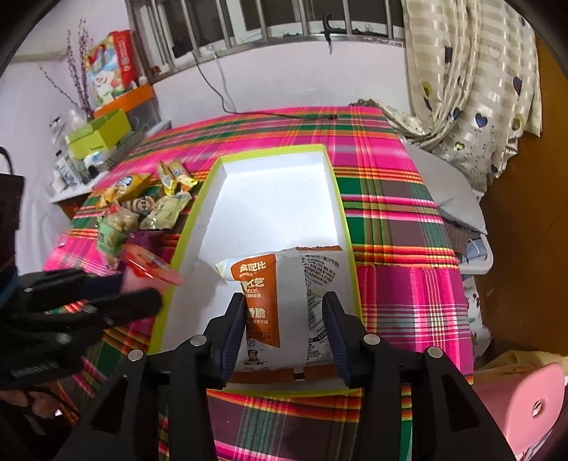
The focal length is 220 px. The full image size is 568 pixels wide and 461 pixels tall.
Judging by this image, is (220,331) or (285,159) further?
(285,159)

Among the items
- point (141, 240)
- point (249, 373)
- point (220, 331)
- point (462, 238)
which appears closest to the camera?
point (220, 331)

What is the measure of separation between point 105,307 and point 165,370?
0.195 feet

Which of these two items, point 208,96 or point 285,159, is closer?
point 285,159

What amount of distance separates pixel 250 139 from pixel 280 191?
0.207m

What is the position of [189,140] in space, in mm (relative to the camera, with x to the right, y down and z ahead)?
(-241, -258, 478)

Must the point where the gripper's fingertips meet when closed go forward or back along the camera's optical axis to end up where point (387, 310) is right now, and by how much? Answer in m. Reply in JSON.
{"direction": "forward", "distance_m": 0.028}

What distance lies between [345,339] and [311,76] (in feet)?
2.583

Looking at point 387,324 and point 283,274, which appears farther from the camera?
point 387,324

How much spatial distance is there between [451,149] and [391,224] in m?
0.665

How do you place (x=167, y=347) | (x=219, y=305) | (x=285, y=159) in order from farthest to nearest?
(x=285, y=159) > (x=219, y=305) > (x=167, y=347)

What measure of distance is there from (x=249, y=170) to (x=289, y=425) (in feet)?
0.995

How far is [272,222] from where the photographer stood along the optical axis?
235mm

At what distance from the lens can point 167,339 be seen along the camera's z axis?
0.150 meters

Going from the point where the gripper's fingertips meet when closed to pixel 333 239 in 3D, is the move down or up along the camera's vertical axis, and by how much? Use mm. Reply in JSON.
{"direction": "up", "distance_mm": 38}

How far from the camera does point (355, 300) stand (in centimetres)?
13.9

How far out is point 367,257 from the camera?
0.192 metres

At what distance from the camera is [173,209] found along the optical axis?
262 mm

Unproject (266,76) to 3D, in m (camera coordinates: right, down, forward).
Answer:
(-0.061, -0.585, 0.610)

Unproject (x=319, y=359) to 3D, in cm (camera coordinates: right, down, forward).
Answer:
(2.0, 6.7, 10.9)

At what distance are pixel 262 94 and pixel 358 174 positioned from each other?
2.044ft

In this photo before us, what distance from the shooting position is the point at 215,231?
239mm

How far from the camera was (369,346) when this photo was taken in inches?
2.77

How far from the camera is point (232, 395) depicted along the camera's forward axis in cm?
13.2

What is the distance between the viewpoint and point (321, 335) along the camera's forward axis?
4.36 inches

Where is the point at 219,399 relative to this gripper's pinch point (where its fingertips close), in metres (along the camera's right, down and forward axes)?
(-0.051, 0.086, 0.001)

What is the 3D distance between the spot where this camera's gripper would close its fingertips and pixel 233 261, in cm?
4.1
